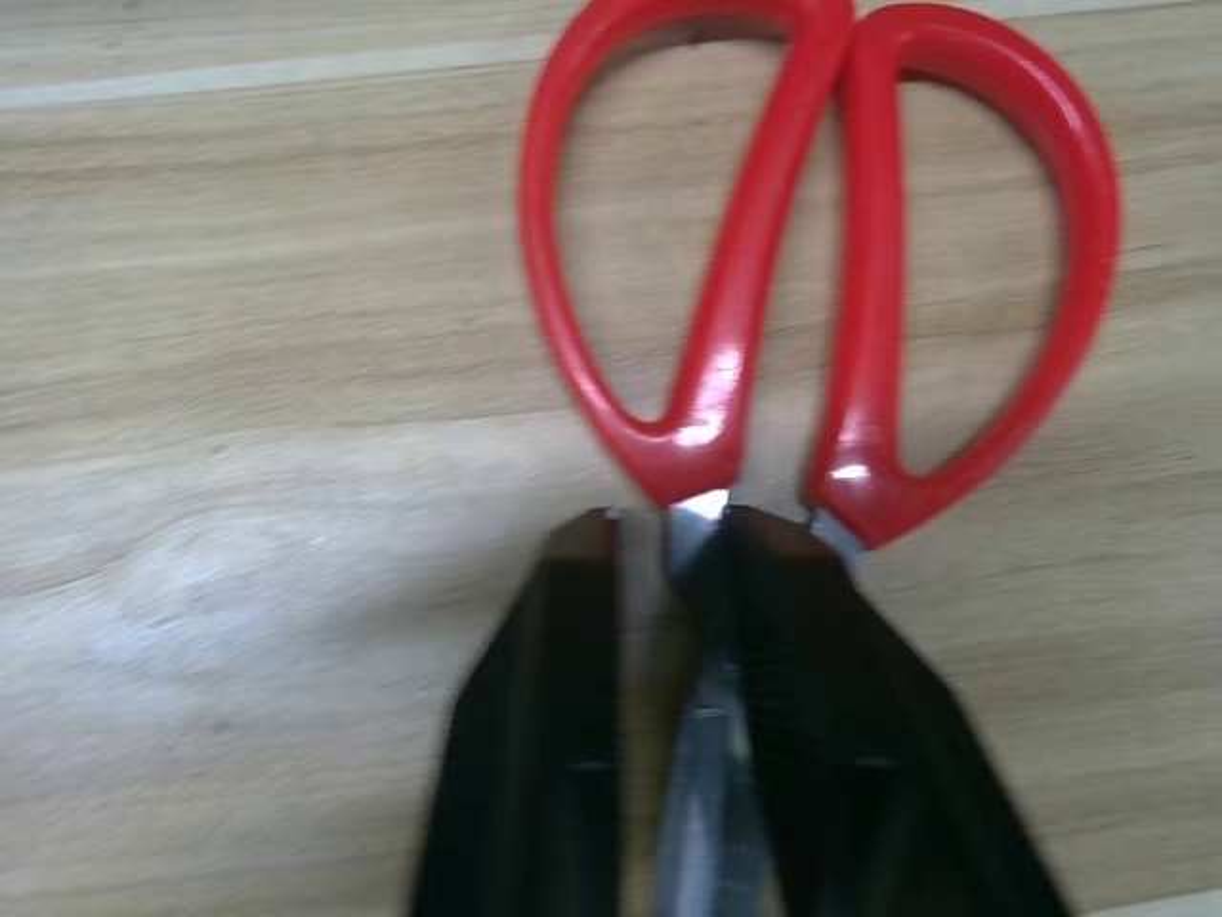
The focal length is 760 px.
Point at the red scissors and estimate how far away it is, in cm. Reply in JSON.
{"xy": [684, 453], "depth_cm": 9.8}
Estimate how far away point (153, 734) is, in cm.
10.0
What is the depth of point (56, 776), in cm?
9.8
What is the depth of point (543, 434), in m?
0.11
